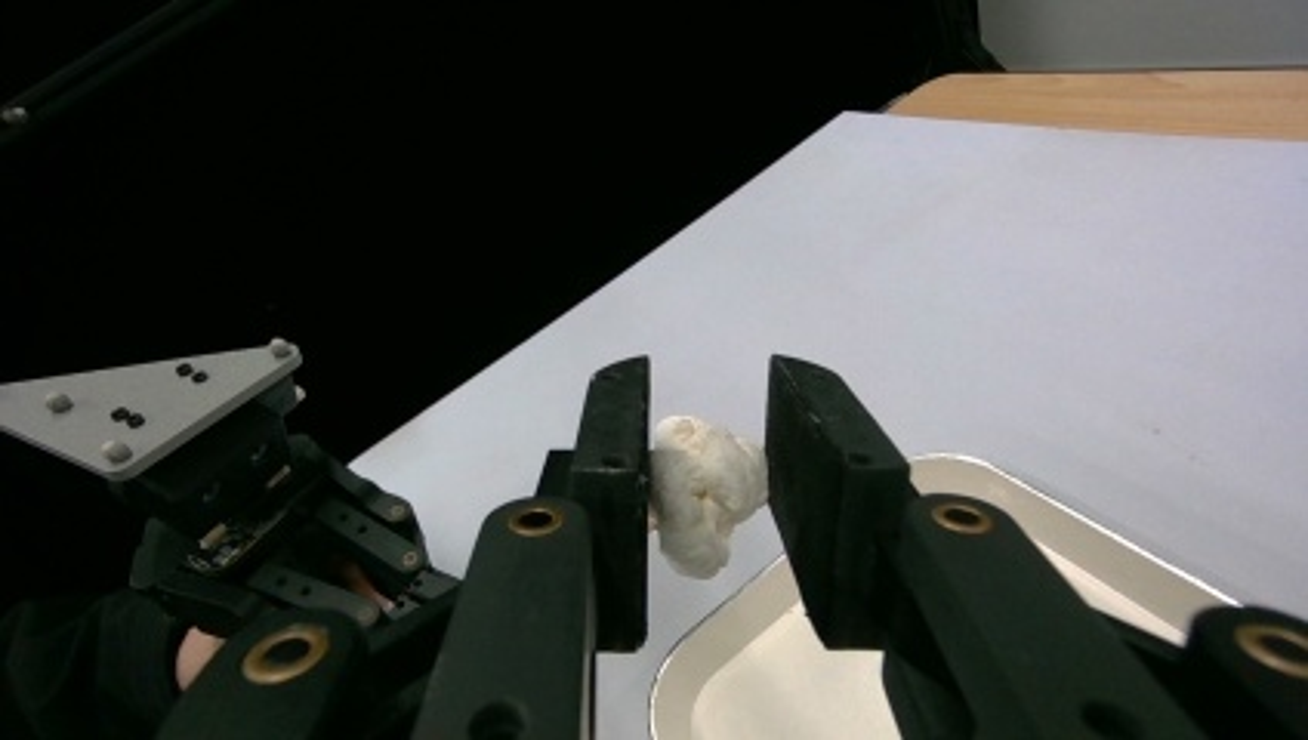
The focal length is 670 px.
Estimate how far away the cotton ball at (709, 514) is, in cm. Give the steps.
Real span ≈ 2.1 cm
Opposite edges: (709, 427), (709, 575)
Apparent span = 575 − 427 = 148 px
Depth = focal length × real span / apparent span = 670 × 2.1 / 148 = 9.5 cm
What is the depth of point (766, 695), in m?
0.226
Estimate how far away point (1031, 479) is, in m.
0.240
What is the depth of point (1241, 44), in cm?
98.9
